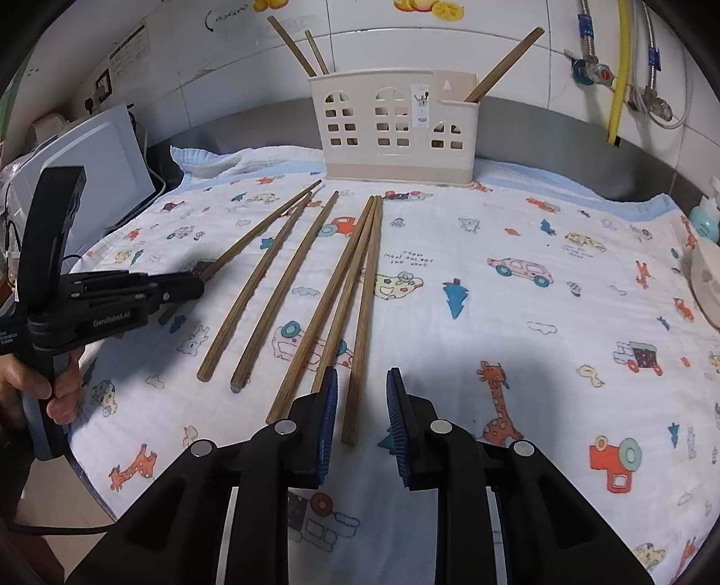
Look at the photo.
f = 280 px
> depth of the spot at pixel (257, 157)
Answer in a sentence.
The scene depth at the spot at pixel (257, 157) is 39.6 centimeters.
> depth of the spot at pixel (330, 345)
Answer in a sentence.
The scene depth at the spot at pixel (330, 345) is 15.8 centimeters.
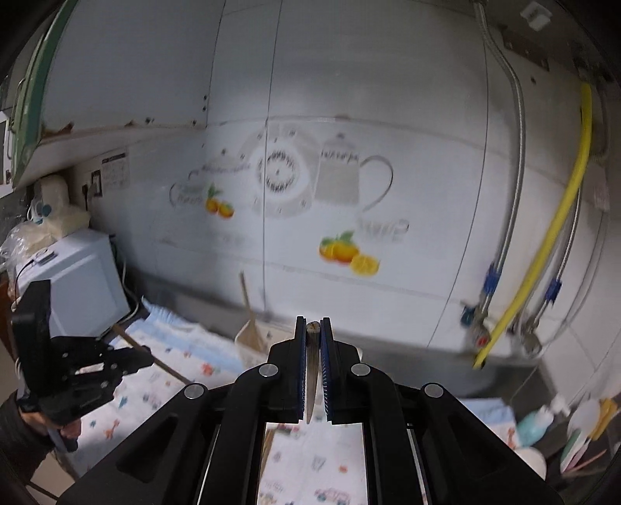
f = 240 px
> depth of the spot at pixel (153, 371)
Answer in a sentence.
The scene depth at the spot at pixel (153, 371) is 40.7 centimeters.
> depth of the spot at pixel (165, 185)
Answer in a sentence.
The scene depth at the spot at pixel (165, 185) is 42.4 centimeters.
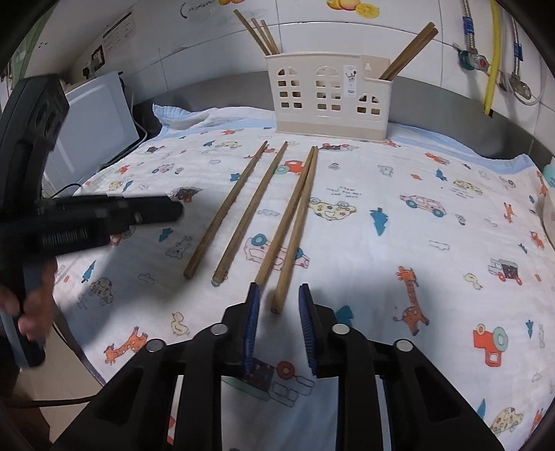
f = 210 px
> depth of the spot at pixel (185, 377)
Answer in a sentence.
The scene depth at the spot at pixel (185, 377) is 5.2 centimeters.
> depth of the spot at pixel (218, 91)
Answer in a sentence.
The scene depth at the spot at pixel (218, 91) is 39.1 centimeters.
